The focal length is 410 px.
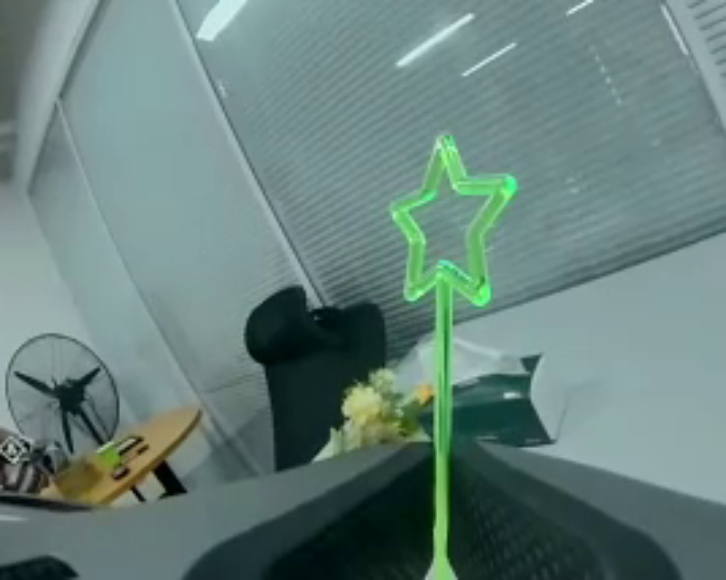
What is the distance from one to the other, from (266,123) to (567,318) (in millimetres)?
897

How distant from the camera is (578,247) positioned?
743mm

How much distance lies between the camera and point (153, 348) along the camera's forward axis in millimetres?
2021

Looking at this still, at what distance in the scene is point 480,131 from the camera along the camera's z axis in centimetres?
76.2

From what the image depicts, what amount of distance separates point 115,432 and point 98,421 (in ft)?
0.444

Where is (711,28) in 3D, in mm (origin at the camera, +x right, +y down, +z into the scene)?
(569, -433, 445)

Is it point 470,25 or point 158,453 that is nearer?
point 470,25

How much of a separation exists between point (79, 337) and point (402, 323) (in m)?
2.471

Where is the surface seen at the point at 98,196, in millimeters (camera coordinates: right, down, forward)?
(-1252, -406, 1787)

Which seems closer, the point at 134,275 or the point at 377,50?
the point at 377,50

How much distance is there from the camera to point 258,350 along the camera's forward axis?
3.644 feet

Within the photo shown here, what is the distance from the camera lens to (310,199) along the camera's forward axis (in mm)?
1076

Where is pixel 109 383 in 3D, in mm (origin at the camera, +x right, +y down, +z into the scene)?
(-1448, 546, 2227)

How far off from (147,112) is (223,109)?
43.6cm

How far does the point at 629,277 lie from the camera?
640 millimetres

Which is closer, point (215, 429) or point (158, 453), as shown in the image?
point (158, 453)

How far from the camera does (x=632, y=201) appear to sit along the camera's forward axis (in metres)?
0.648

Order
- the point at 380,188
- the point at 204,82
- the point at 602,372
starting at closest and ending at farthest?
the point at 602,372, the point at 380,188, the point at 204,82

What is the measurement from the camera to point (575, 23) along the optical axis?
57.5cm

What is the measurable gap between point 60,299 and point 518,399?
3.028m

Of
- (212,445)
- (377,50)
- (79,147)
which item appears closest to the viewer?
(377,50)

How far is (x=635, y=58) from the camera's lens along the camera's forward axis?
1.785 ft

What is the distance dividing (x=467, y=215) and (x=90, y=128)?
5.712 feet
